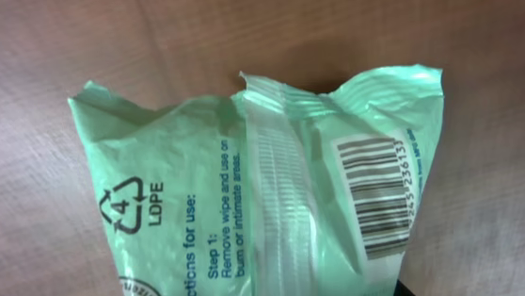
lateral delta fingertips to the packet at 260,183
Give it in cm. -> left 0.5
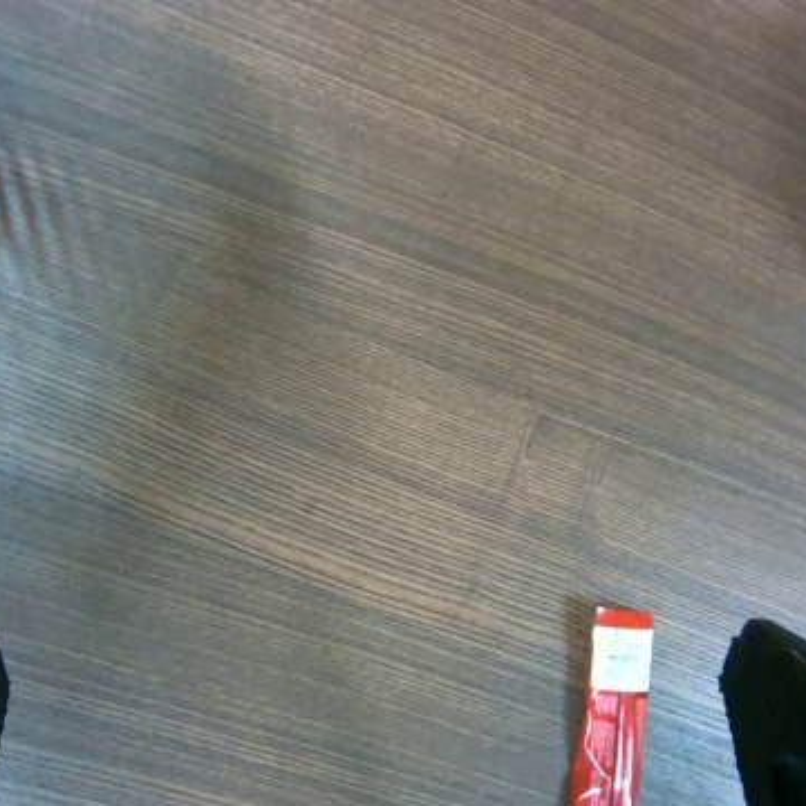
lateral delta fingertips to the red stick packet at 619,695
Give it in cm. -> right 10.6
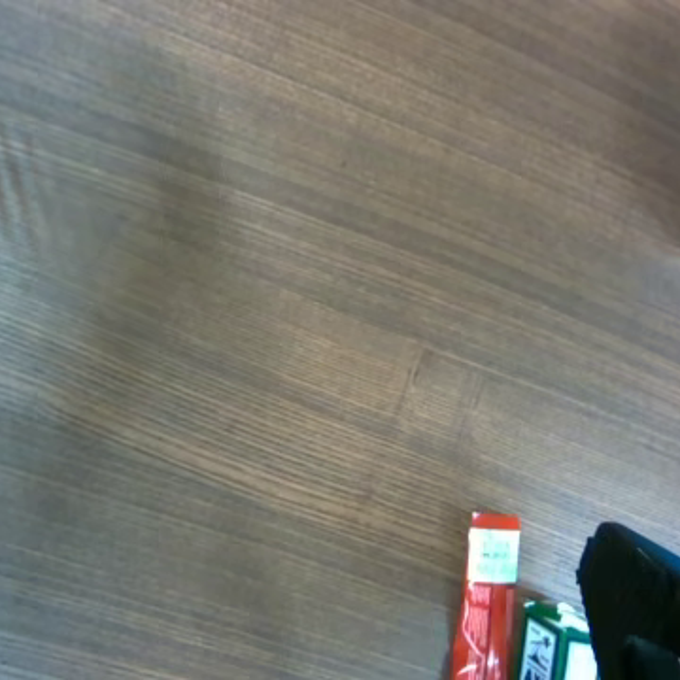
lateral delta fingertips to the small green-edged cardboard box at 558,654
Give it in cm. -> right 12.5
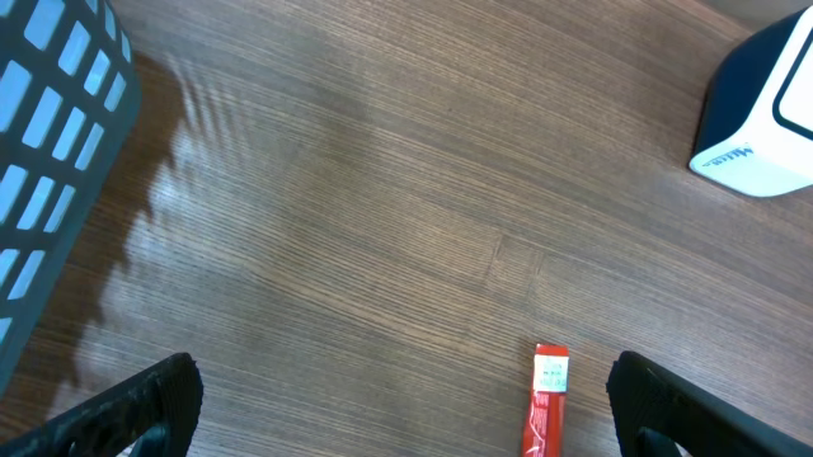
lateral delta fingertips to the red stick pack at 549,389
Give it in cm. -> right 10.5
